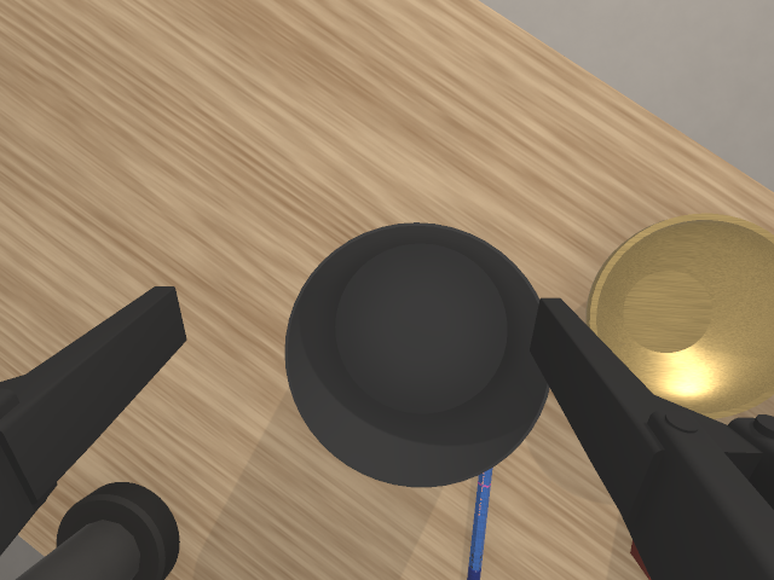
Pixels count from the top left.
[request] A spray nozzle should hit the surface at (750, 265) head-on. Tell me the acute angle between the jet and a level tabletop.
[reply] about 45°
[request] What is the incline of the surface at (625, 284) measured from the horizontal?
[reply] about 25°
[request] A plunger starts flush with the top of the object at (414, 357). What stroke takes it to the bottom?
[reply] about 8 centimeters
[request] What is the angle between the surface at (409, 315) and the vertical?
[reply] about 90°
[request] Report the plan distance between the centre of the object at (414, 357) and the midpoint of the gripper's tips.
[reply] about 3 centimeters
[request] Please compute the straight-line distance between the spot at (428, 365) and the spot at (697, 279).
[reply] about 18 centimeters
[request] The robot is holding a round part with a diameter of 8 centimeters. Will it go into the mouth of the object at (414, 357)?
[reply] yes
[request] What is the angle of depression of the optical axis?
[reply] about 83°
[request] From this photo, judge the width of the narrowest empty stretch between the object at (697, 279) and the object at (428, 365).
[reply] about 4 centimeters
